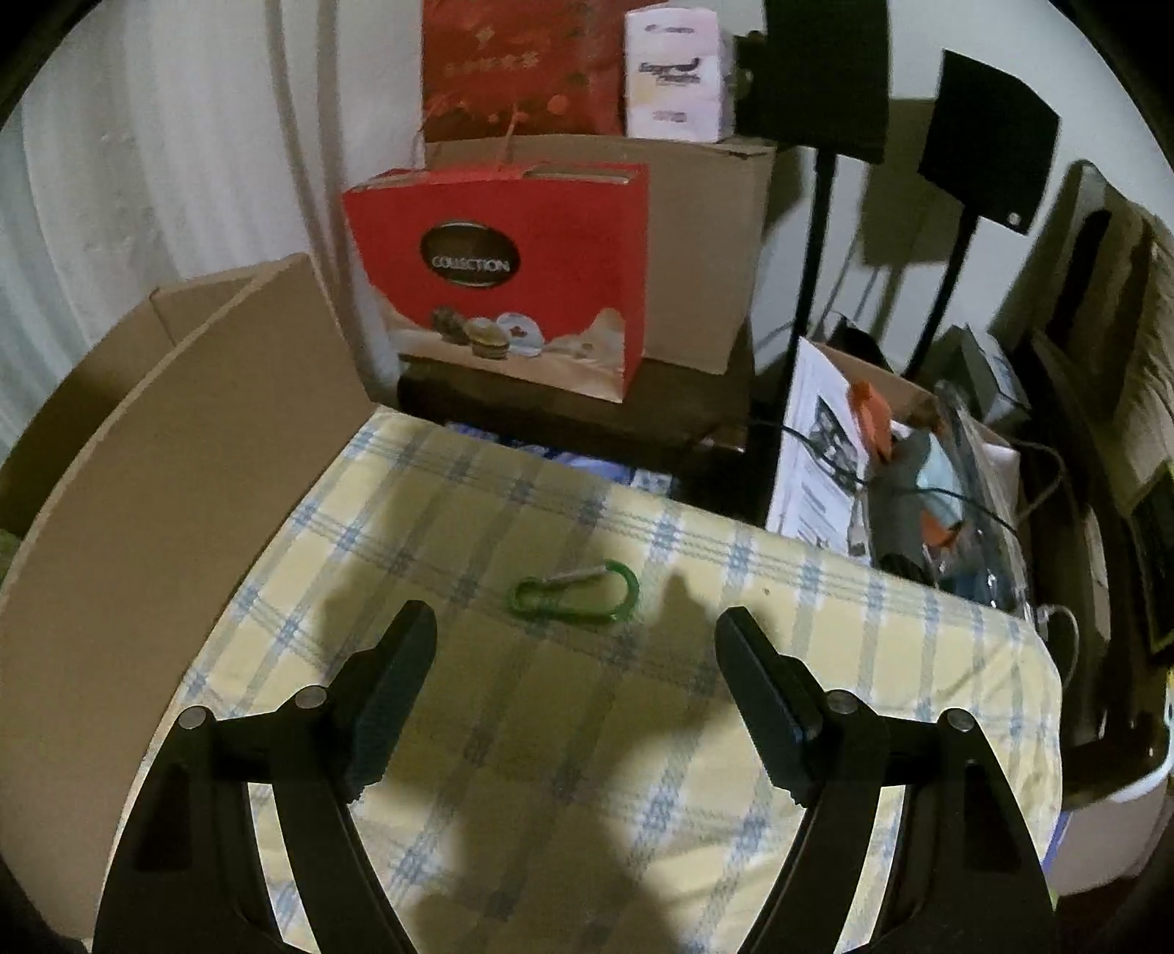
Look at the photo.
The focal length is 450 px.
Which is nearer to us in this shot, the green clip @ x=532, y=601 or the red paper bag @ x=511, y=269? It's the green clip.
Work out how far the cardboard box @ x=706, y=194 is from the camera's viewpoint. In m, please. It's 0.342 meters away.
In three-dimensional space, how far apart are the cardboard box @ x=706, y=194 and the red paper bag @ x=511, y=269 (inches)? About 7.9 inches apart.
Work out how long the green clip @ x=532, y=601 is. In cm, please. I make the green clip @ x=532, y=601 about 4.5 centimeters.
